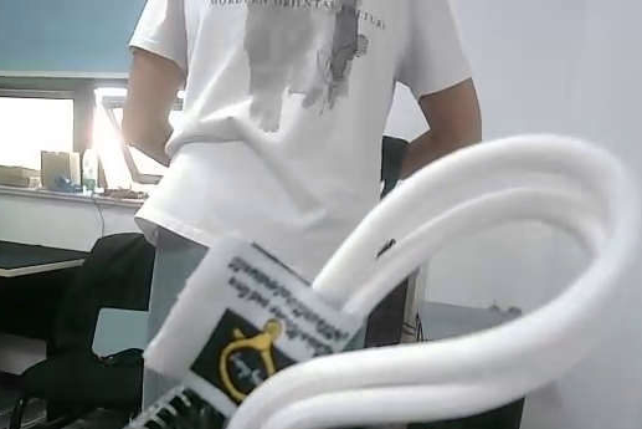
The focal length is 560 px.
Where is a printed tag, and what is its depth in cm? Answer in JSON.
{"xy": [246, 320], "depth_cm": 10.5}
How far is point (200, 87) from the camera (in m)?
0.77
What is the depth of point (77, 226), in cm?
228.4
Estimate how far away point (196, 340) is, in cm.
10.6
